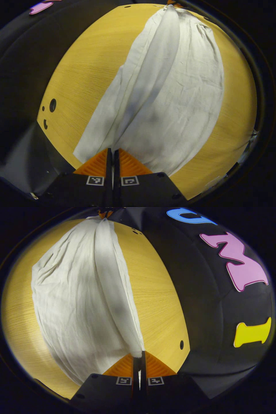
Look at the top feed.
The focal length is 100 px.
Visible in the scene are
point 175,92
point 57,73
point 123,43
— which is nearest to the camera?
point 175,92

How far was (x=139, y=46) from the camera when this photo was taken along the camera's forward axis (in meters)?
0.212

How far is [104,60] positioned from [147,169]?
288 mm

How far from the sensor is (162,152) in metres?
0.148

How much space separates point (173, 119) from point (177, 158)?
80 mm

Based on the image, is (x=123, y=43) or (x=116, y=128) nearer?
(x=116, y=128)

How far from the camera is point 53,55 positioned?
0.269 meters

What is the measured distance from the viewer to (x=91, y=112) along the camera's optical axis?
0.705ft

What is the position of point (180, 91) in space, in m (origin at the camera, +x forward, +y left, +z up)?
(0.166, -0.077, 0.024)

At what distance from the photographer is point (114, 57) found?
0.772ft

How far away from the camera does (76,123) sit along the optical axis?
221 millimetres

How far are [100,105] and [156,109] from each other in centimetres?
12.1

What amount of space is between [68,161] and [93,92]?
0.255 meters

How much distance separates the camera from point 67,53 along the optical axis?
12.90 inches

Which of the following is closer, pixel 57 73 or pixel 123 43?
pixel 123 43

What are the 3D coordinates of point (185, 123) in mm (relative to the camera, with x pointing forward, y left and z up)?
(152, -81, -36)

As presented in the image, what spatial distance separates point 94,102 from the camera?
218mm

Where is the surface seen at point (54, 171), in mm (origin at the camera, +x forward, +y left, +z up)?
(259, 413, -426)

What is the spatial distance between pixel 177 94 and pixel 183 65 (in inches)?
2.85

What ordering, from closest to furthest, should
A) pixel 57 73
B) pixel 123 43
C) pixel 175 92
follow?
pixel 175 92 → pixel 123 43 → pixel 57 73

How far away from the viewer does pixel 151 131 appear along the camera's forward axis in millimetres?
162

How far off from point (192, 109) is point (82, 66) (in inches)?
12.88
